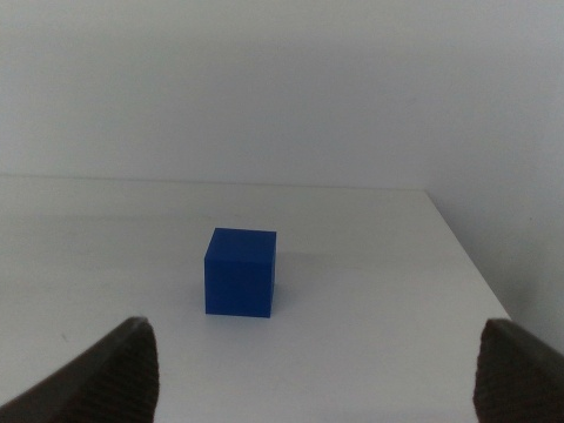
(1) Need to know: does aligning with the blue cube require a leftward move of the jaws?
Solution: Yes.
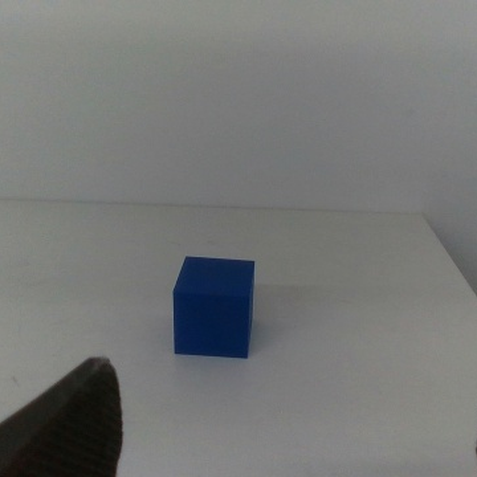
(2) Need to know: does aligning with the blue cube require a leftward move of the jaws?
Solution: Yes.
